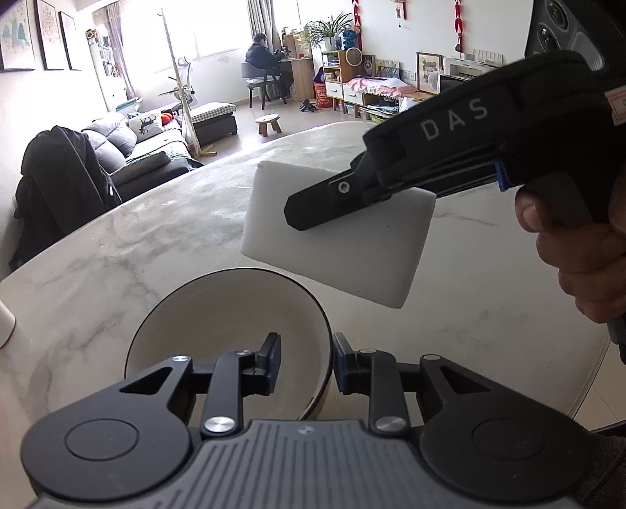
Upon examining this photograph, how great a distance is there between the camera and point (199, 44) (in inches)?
131.37

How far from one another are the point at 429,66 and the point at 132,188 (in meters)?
2.517

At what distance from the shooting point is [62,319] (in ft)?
0.829

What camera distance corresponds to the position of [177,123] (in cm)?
268.4

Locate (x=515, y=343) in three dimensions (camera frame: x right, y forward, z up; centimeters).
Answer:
(15.8, 17.1, -5.5)

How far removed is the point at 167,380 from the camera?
0.077 meters

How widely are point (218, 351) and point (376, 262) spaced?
0.101 m

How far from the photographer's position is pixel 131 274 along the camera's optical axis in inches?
11.48

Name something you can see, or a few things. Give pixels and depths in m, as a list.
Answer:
- desk [302,83]: 3.513 m

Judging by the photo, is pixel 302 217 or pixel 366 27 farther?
pixel 366 27

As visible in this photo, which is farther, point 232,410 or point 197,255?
point 197,255

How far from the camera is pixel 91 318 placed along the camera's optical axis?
24.9 centimetres

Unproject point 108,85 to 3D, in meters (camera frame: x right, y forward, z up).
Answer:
(-2.616, 2.601, 2.448)

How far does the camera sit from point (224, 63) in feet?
11.765

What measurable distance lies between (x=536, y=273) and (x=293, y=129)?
9.910ft

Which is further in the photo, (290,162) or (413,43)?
(413,43)

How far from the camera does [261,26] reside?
344.9 centimetres

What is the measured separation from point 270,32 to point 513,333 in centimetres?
520.4
